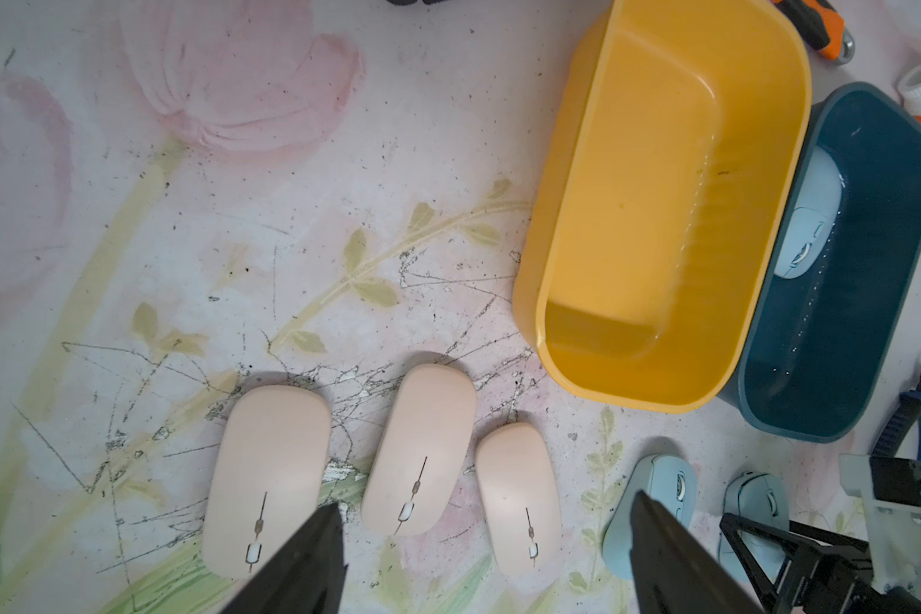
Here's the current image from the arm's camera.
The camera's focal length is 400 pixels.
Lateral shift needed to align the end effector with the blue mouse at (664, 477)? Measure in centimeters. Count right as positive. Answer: +14.4
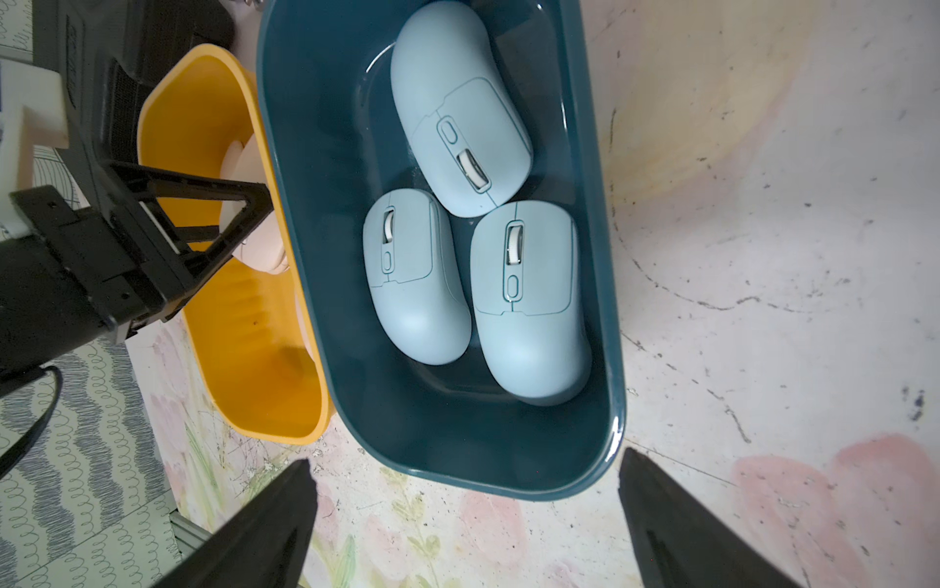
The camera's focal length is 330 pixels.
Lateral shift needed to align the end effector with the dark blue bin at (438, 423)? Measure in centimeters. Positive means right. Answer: -1.8
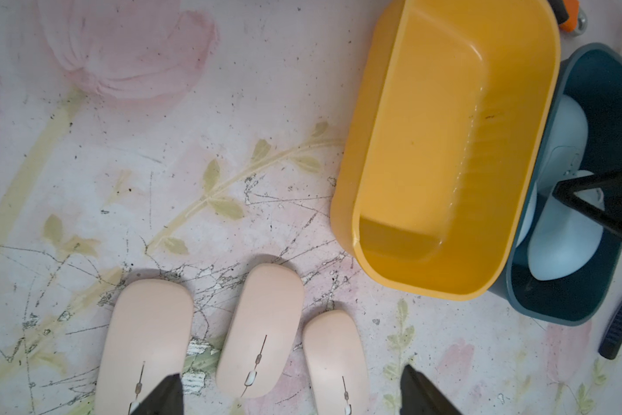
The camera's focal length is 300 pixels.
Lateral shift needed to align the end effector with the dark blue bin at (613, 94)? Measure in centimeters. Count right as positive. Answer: +33.9
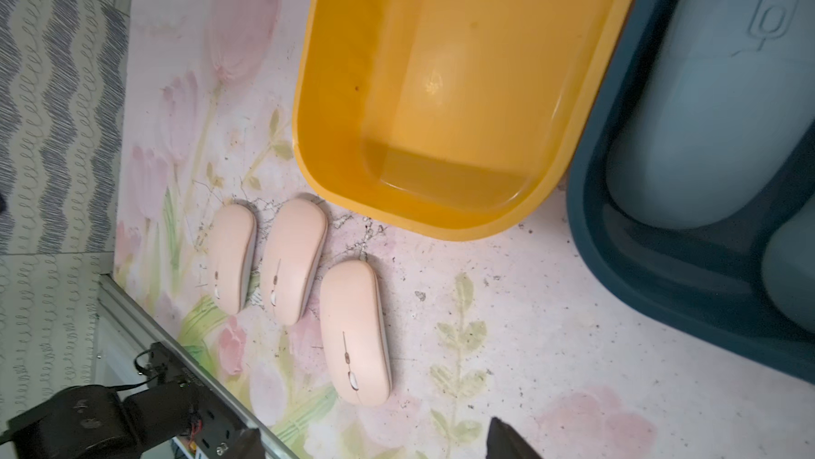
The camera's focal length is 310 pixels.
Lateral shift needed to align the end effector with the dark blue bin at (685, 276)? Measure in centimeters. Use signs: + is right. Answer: +15.6
